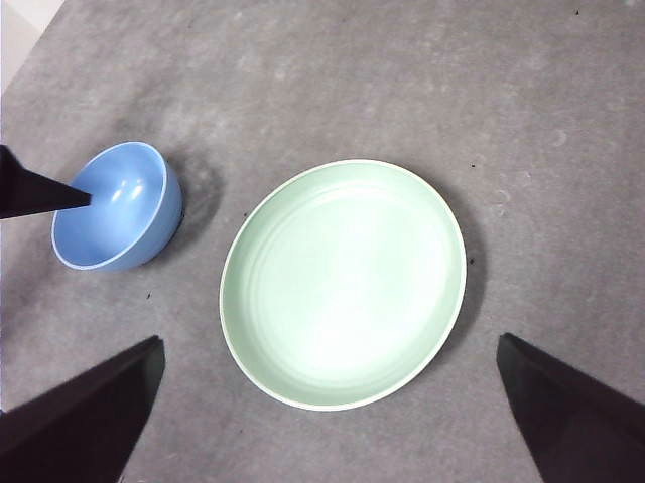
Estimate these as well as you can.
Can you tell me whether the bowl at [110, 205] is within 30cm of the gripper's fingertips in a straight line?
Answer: No.
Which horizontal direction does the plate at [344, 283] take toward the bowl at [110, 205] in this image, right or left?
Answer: Left.
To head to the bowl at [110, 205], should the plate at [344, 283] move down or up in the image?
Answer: Up.
